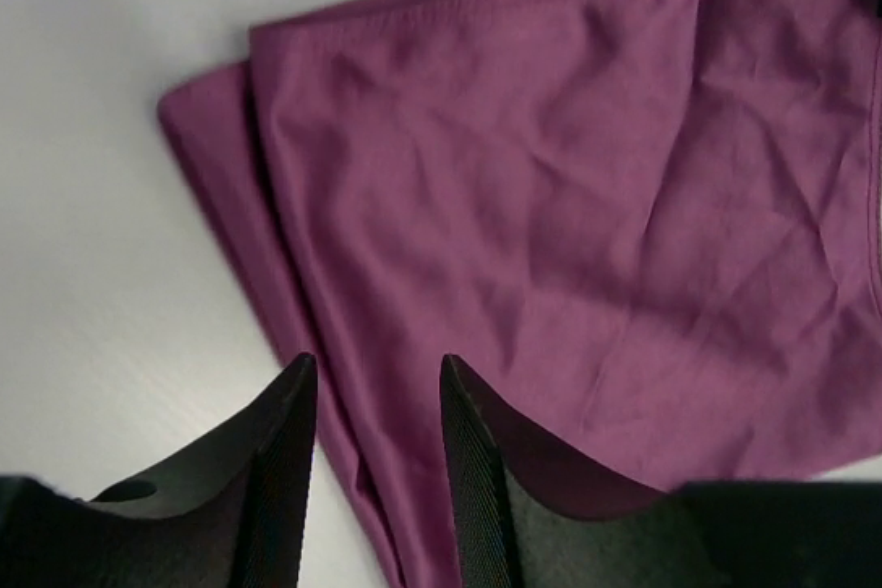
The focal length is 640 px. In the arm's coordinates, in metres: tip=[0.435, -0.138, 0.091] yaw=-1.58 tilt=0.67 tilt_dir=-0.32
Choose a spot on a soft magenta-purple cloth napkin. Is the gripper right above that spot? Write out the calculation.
Soft magenta-purple cloth napkin: pixel (574, 161)
Going straight down, the gripper lands at: (328, 294)
Error right in the picture ~ 0.093 m
Error up in the picture ~ 0.044 m
Picture right, in the arm's axes = (cos(yaw), sin(yaw)) = (cos(-1.58), sin(-1.58)) = (-0.009, -1.000)
Picture up, in the arm's axes = (-sin(yaw), cos(yaw)) = (1.000, -0.009)
Move = error right * picture right + error up * picture up = 0.093 * (-0.009, -1.000) + 0.044 * (1.000, -0.009) = (0.043, -0.093) m
Target = tip + move = (0.435, -0.138) + (0.043, -0.093) = (0.478, -0.231) m
Length of the move = sqrt(0.043**2 + (-0.093)**2) = 0.102 m
Lined up (within 0.02 m)? 0.102 >= 0.02, so no
